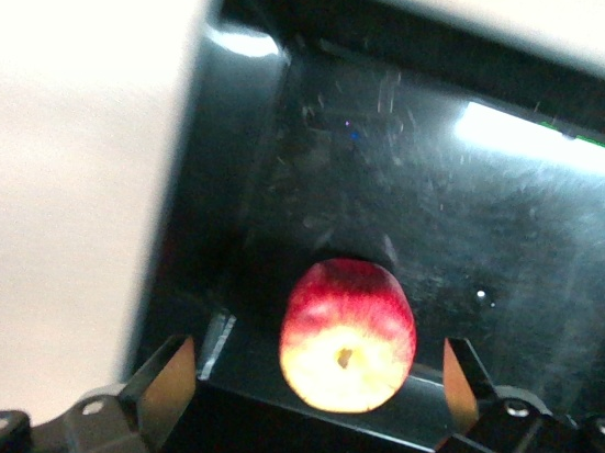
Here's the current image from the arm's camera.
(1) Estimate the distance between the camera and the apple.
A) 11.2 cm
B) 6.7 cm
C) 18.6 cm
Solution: C) 18.6 cm
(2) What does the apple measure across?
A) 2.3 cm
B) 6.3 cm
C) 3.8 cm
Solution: B) 6.3 cm
